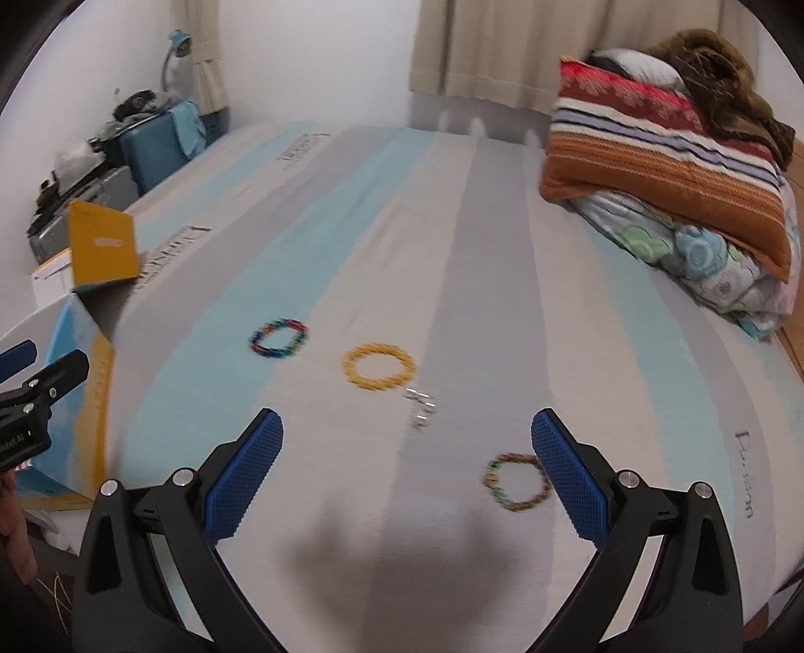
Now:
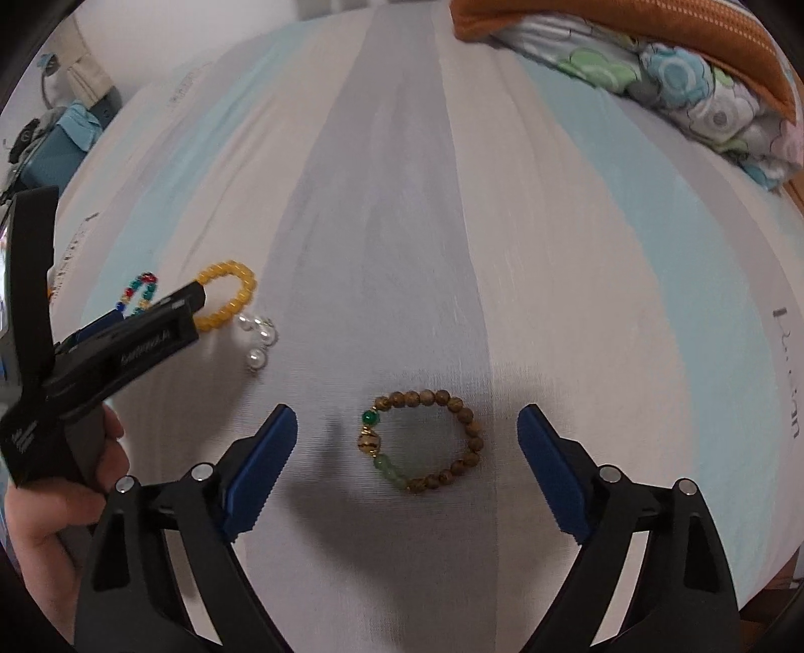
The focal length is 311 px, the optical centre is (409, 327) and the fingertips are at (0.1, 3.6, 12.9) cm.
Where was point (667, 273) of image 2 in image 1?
[659, 405]
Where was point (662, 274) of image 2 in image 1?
[655, 406]
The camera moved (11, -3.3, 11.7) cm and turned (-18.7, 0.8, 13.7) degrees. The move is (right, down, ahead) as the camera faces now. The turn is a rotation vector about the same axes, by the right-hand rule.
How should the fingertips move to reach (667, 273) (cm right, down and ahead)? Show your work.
In image 1: (659, 405)
Lens distortion: too large to triangulate
Depth ~ 18.4 cm
Right of the camera ~ 20.8 cm
Down from the camera ~ -4.4 cm
Offset = (right, down, depth) - fingertips = (20.8, -4.4, 18.4) - (0.1, 3.6, 12.9) = (20.7, -8.0, 5.5) cm
If I closed now, would that point be between the fingertips? no
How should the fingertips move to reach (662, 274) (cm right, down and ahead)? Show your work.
In image 1: (655, 406)
Lens distortion: too large to triangulate
Depth ~ 18.4 cm
Right of the camera ~ 20.1 cm
Down from the camera ~ -4.3 cm
Offset = (right, down, depth) - fingertips = (20.1, -4.3, 18.4) - (0.1, 3.6, 12.9) = (20.0, -7.9, 5.5) cm
If I closed now, would that point be between the fingertips? no
